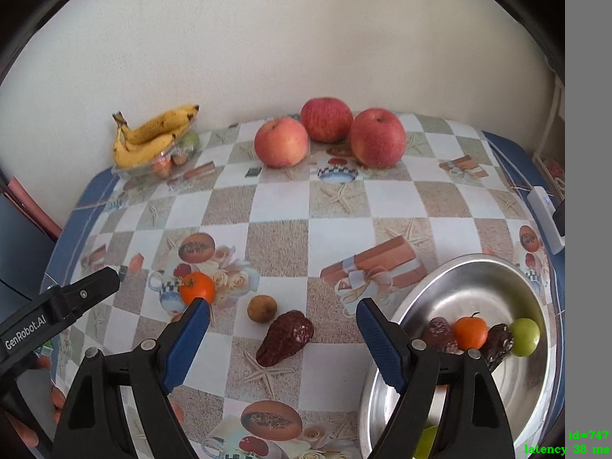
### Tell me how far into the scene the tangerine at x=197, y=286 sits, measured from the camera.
18.7 cm

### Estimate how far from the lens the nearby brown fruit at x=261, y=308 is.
17.5 cm

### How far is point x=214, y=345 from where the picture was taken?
18.3 cm

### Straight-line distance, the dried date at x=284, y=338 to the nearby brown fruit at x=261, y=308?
3.5 cm

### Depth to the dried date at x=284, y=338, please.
14.9 cm

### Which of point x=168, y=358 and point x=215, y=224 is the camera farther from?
point x=215, y=224

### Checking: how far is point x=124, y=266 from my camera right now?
25.5 cm

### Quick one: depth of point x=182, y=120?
28.1 cm

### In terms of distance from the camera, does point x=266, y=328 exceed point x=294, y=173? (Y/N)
N

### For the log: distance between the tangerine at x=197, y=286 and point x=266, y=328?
7.4 cm

